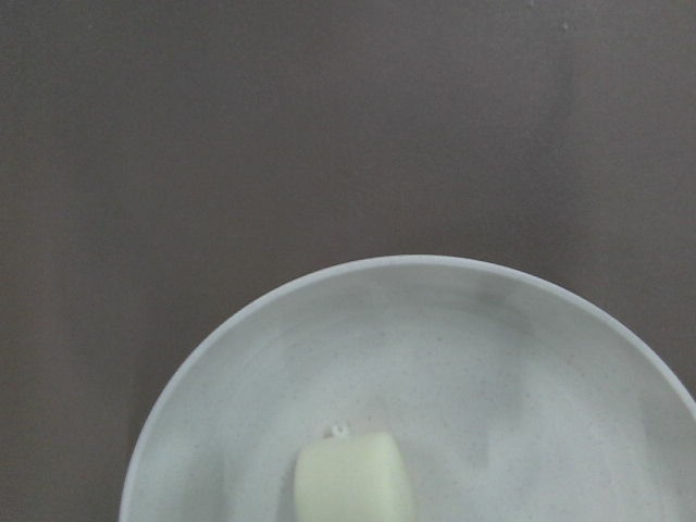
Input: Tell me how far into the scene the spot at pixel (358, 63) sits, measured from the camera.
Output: Approximately 0.187 m
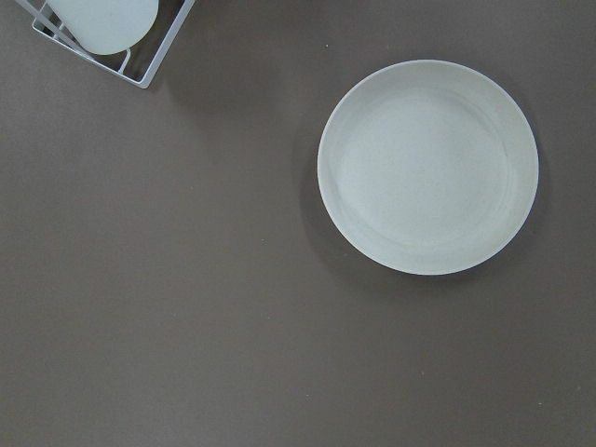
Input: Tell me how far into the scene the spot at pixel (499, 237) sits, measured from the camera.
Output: Approximately 0.401 m
